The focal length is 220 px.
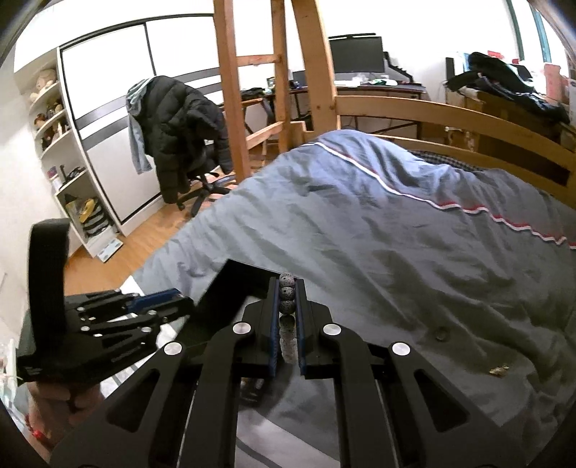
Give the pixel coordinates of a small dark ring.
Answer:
[440, 337]

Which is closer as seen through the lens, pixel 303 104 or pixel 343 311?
pixel 343 311

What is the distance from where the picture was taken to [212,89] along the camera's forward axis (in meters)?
2.041

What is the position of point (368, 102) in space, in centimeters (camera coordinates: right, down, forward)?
(26.6, -43.4, 61.7)

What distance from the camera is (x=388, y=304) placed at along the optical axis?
10.72 inches

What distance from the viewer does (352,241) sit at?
14.47 inches

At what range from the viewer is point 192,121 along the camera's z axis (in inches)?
39.31

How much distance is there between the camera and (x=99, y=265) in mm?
1383

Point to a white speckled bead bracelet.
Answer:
(287, 290)

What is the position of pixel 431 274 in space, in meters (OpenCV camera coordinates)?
(0.209, 0.060, 0.272)

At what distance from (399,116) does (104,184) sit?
6.814 ft

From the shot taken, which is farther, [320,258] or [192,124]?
[192,124]

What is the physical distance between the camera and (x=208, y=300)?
11.28 inches

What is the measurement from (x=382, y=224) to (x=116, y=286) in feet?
5.352

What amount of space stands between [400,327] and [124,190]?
212.5cm

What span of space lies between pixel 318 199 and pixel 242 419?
390 mm

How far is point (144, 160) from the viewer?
1.171 meters

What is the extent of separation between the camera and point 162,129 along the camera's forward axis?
1.047 meters

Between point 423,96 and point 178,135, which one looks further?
point 423,96
